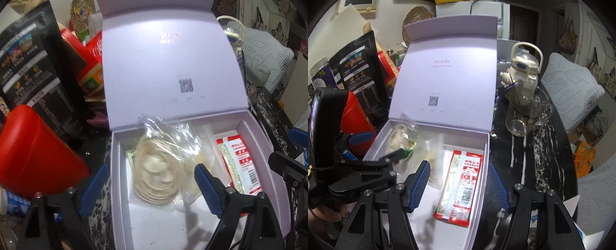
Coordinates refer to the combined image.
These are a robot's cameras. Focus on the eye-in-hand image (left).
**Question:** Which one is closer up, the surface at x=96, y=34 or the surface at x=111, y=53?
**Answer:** The surface at x=111, y=53

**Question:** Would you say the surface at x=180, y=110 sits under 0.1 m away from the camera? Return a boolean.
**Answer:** False

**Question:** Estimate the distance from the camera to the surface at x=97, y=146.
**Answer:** 0.220 m

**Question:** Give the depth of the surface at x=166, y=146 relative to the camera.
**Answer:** 0.149 m

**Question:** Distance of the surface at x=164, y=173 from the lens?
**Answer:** 0.142 m

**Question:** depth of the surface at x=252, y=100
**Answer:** 0.254 m

